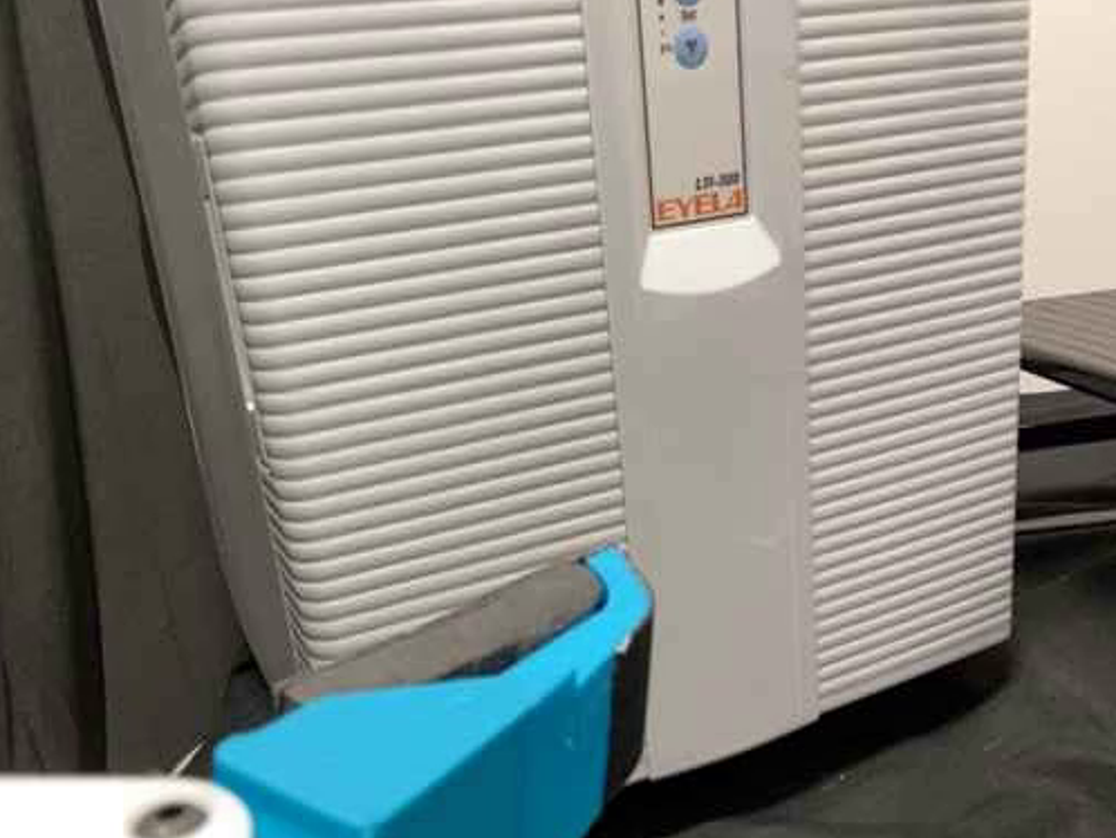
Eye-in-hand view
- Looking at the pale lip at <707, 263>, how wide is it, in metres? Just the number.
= 0.021
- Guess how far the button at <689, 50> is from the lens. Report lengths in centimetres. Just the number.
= 32.0
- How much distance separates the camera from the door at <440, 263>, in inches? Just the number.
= 12.0
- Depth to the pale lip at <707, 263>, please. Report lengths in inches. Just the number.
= 13.2
